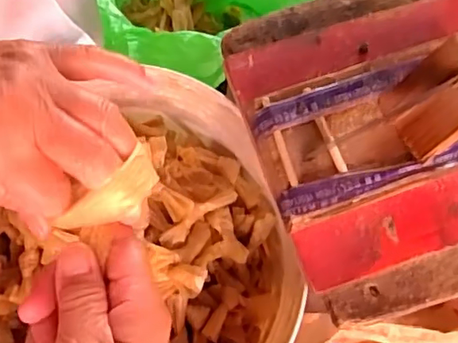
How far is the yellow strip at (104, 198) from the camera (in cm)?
27.1
